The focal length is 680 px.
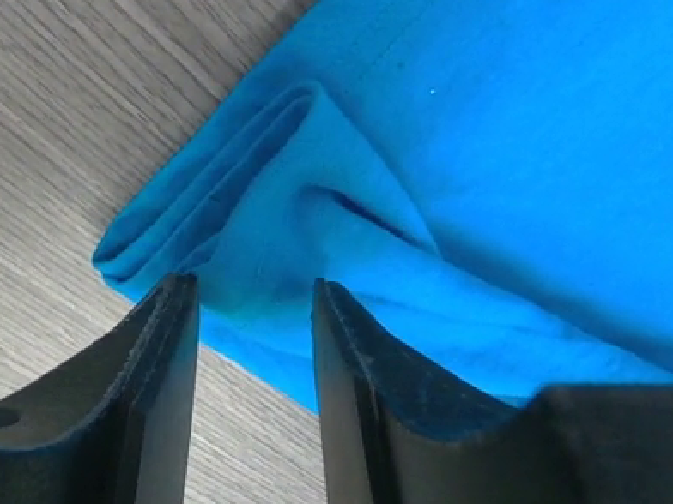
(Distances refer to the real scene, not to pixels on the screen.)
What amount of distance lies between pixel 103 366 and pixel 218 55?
7.9 centimetres

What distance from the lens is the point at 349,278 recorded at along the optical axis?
0.162 metres

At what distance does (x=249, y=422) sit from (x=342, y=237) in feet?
0.248

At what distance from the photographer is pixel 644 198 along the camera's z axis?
19.4cm

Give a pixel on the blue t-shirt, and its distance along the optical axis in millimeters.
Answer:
[575, 55], 165 millimeters

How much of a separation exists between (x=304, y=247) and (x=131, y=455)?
0.086 m

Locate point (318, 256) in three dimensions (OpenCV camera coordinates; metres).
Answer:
(-0.004, 0.001, 0.158)

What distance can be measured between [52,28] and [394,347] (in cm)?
9.4

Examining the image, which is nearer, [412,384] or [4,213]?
[412,384]

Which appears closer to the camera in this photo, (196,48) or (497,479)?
(497,479)

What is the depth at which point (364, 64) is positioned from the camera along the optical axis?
151 mm

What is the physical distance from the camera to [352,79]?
152 mm

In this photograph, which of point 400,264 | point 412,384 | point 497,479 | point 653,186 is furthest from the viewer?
point 653,186

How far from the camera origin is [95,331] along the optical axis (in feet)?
0.563

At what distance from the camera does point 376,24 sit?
0.481ft

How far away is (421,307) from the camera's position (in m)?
0.172

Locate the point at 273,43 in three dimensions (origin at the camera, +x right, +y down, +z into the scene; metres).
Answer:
(-0.014, -0.046, 0.145)

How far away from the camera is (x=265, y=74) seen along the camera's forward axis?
144mm
